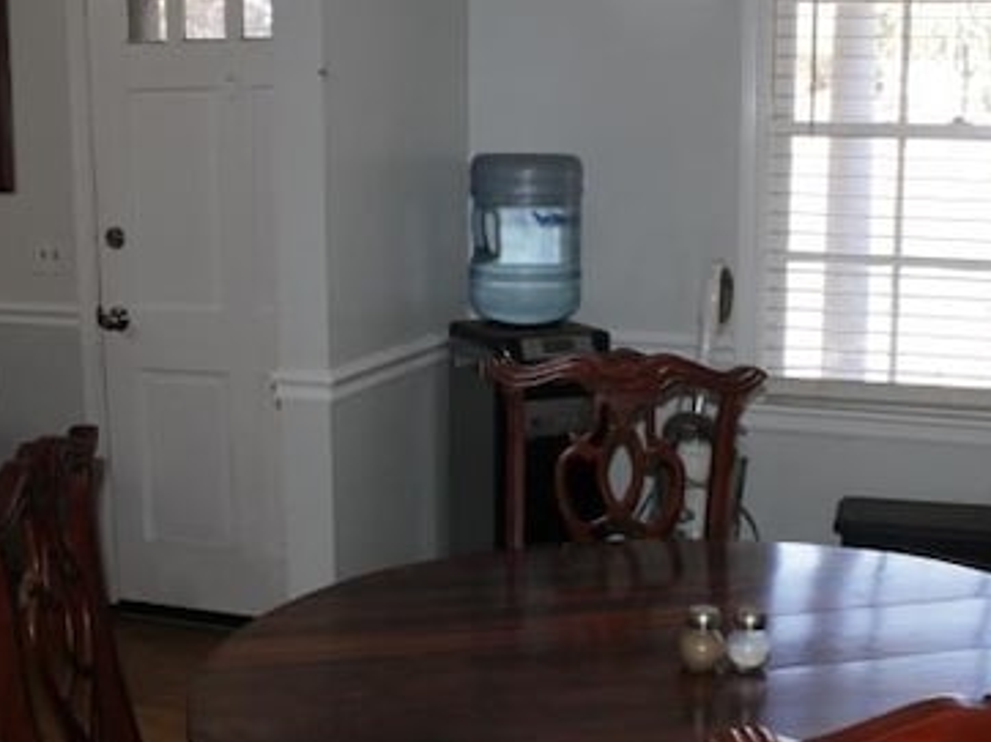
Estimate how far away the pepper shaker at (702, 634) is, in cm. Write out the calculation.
Edges: (702, 604), (702, 673)
True span: about 8.8 cm
Span in the image = 673 - 604 = 69 px
Focal length: about 1480 px
Distance from the camera = focal length * true span / span in the image = 1480 * 8.8 / 69 = 188.8 cm
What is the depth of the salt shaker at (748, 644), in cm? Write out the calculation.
Edges: (748, 607), (748, 674)
True span: about 8.5 cm
Span in the image = 674 - 607 = 67 px
Distance from the camera = focal length * true span / span in the image = 1480 * 8.5 / 67 = 187.8 cm
